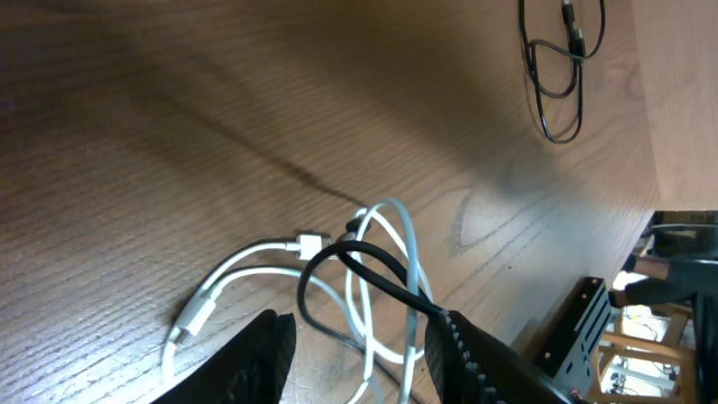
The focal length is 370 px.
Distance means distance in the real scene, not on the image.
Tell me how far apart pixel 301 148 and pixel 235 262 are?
0.075 metres

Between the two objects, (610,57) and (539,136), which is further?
(610,57)

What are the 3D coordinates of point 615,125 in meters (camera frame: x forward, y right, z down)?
(0.544, 0.382, -0.117)

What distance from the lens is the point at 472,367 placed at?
68 millimetres

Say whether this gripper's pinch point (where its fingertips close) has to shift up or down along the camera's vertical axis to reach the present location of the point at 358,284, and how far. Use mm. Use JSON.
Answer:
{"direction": "down", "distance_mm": 21}

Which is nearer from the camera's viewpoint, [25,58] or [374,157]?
[25,58]

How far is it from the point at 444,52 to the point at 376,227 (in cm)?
16.0

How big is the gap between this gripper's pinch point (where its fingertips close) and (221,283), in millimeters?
117

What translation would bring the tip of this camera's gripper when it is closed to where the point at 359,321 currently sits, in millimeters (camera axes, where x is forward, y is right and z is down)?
(147, -1, 45)

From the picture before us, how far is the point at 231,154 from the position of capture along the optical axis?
0.627ft

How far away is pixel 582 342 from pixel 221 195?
0.416m

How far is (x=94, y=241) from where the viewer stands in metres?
0.155

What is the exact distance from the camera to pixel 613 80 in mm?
542

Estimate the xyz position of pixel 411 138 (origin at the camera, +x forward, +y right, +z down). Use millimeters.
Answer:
(274, 37, -48)

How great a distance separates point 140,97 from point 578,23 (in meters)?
0.520

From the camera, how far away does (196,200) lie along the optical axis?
180 millimetres

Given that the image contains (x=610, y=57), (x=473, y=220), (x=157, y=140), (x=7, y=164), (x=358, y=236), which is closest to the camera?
(x=7, y=164)

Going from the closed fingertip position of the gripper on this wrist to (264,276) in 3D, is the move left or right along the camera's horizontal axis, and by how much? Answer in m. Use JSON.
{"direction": "left", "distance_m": 0.053}

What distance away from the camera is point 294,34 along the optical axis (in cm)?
21.5

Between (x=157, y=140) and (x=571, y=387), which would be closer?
(x=157, y=140)

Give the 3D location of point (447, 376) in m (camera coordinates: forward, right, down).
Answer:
(0.086, 0.020, 0.041)

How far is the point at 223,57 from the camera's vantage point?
0.620 ft

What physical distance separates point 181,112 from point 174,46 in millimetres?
32

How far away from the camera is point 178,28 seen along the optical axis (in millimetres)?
176

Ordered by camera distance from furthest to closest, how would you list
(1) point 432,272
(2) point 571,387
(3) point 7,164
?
(2) point 571,387 → (1) point 432,272 → (3) point 7,164

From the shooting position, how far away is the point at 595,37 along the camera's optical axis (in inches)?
19.69

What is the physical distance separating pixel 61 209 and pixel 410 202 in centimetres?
20.3
